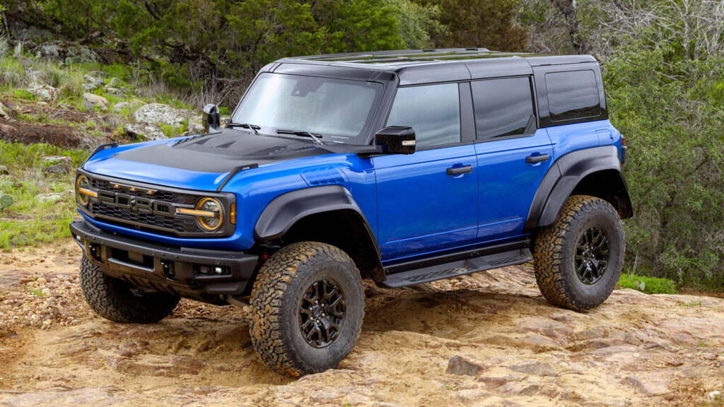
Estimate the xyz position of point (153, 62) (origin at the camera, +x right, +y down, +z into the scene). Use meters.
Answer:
(-4.59, -3.10, 16.78)

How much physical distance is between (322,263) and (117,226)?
138 cm

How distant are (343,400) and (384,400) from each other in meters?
0.23

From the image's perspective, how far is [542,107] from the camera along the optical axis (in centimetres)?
638

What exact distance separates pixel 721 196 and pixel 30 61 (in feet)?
43.1

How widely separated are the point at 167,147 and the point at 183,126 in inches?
316

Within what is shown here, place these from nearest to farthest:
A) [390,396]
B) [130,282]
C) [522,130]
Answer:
1. [390,396]
2. [130,282]
3. [522,130]

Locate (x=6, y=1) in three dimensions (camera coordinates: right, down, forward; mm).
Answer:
(-7687, -4374, 16500)

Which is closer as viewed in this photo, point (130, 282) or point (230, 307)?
point (130, 282)

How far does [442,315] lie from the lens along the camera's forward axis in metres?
6.54

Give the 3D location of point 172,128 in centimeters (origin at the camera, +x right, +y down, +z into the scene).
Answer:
(-322, -128, 1300)

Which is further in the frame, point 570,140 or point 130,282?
point 570,140

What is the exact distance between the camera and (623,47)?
52.5 feet

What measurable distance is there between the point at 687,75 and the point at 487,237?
36.7 ft

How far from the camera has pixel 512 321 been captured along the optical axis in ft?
20.6

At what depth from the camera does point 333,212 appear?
5.04 meters

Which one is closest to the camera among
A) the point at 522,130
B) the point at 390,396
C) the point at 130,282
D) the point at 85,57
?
the point at 390,396

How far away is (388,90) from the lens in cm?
543

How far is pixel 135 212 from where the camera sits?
4840 mm

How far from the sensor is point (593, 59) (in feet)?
22.6

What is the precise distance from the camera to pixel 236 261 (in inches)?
177

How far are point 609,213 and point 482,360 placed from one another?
7.74 feet
